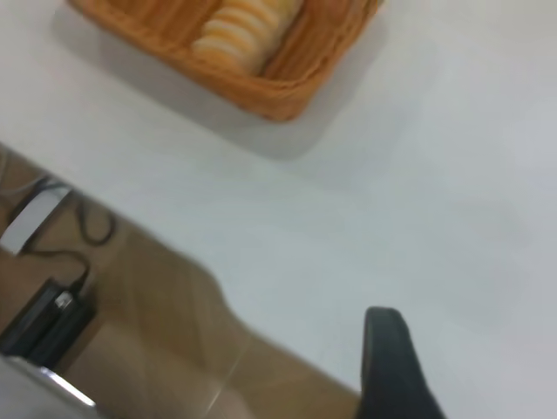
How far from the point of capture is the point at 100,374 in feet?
3.862

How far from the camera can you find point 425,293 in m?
0.433

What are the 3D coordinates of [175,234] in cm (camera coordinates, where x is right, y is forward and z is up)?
(-8.7, 44.5, -2.1)

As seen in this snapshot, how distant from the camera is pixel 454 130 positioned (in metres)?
0.495

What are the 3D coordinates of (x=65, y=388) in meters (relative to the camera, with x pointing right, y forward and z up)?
(-0.360, 0.901, -0.304)

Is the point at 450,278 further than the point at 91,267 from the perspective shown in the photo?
No

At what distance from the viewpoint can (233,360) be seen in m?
1.185

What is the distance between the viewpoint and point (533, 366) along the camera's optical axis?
0.414 m

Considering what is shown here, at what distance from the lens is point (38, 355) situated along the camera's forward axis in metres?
1.136

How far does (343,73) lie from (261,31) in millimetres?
93

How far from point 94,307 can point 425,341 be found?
0.982 m

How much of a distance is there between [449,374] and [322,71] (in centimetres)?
25.1

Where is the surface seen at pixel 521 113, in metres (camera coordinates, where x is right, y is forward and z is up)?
(0.228, 0.505, 0.091)

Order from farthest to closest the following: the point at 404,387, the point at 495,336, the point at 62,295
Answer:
the point at 62,295
the point at 495,336
the point at 404,387

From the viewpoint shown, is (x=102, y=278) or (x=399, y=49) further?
(x=102, y=278)

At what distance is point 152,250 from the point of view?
4.203 feet

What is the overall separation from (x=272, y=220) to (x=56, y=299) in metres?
0.875

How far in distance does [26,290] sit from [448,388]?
1101 mm

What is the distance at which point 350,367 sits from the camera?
16.05 inches

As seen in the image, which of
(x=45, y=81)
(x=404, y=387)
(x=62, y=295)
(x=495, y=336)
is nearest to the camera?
(x=404, y=387)

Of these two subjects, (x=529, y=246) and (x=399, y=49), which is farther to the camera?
(x=399, y=49)

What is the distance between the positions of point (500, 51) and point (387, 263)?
0.838 ft

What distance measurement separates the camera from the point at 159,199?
45.7 cm
